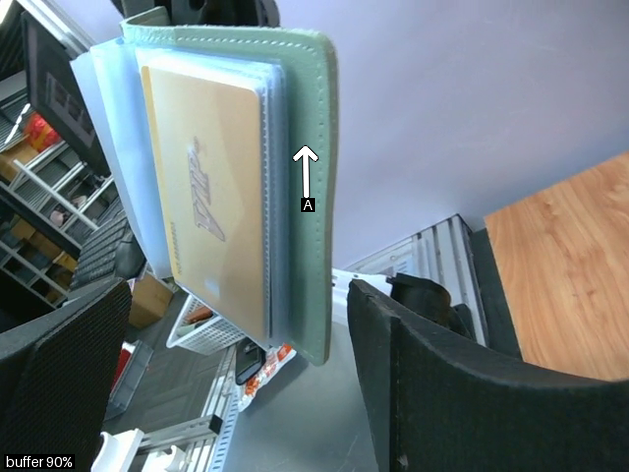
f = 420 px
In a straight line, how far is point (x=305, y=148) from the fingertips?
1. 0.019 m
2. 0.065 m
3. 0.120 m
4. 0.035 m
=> 2.
